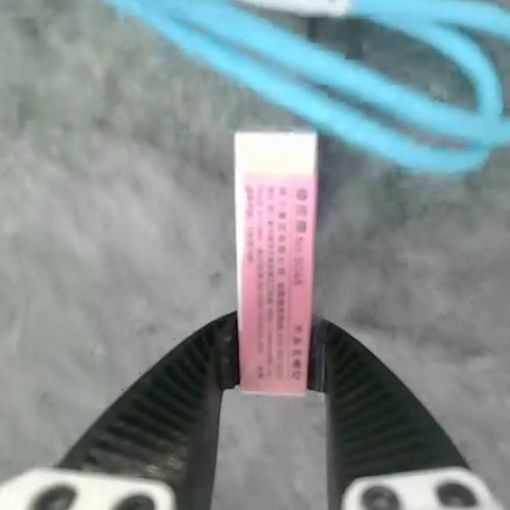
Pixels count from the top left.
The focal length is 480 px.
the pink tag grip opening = 18 millimeters.
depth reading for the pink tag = 111 millimeters.
